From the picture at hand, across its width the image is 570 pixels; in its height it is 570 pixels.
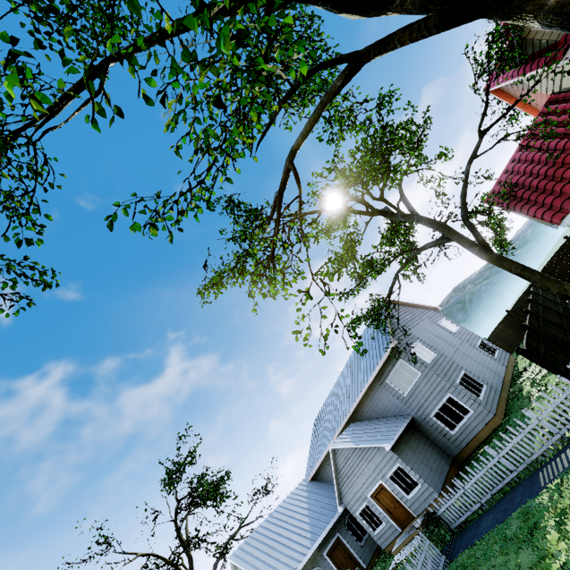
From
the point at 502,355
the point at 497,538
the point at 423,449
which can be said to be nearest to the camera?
the point at 497,538

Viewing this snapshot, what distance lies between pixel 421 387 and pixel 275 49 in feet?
58.3

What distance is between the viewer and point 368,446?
54.0ft

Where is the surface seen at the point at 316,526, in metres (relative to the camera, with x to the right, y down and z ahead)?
(2.04, 15.68, 18.62)

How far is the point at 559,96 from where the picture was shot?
13002 mm

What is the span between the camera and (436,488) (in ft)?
47.1

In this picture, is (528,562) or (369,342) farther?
(369,342)

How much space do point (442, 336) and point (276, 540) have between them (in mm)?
17606

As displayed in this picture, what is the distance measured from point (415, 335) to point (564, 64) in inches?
585

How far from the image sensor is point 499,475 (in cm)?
1082

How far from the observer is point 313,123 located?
10.0 metres

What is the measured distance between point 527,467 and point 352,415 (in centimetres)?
1177

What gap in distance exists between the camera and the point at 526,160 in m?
13.9

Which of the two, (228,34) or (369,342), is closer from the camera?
(228,34)

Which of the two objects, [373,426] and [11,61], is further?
[373,426]

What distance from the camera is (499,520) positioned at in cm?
904

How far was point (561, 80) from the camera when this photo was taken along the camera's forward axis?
1209 centimetres

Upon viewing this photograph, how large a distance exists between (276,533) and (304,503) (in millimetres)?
2935

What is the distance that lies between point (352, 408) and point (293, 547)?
8.82 metres

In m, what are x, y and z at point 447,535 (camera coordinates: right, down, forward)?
(6.52, 10.01, 11.46)

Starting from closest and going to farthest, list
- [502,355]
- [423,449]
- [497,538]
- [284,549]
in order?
[497,538] → [423,449] → [284,549] → [502,355]

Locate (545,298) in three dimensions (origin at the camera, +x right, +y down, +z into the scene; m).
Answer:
(16.26, 0.83, 17.84)

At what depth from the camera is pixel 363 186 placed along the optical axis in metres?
13.4
